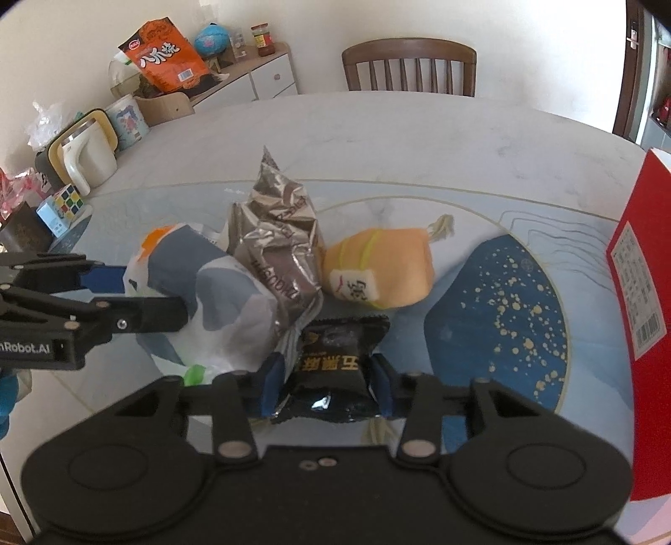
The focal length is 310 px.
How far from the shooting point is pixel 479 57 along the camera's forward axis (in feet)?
2.52

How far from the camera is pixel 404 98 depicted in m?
0.43

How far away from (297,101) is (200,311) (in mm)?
500

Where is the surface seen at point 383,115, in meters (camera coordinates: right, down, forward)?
(0.078, -0.246, 0.397)

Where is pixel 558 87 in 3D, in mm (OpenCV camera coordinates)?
(822, -712, 712)

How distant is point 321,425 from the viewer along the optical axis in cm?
16.3

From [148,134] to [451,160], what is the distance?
71.6cm

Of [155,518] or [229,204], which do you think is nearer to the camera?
[155,518]

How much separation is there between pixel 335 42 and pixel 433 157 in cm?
96.4

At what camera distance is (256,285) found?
13.4 cm

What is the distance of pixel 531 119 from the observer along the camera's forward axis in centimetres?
35.4

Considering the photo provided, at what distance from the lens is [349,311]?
201 millimetres

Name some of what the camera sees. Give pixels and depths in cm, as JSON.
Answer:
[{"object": "black snack packet", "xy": [336, 365], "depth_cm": 13.7}, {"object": "orange plush toy", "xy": [382, 268], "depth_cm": 16.6}, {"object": "blue patterned mat", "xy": [503, 319], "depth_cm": 18.1}, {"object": "crumpled silver foil bag", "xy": [281, 247], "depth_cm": 13.7}]

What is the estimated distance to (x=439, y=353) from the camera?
0.18 metres

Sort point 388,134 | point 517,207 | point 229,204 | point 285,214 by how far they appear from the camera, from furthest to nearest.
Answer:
point 388,134 > point 229,204 > point 517,207 > point 285,214

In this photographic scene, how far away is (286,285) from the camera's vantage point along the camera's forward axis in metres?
0.14

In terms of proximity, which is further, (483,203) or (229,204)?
(229,204)

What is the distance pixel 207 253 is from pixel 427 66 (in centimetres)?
109.8
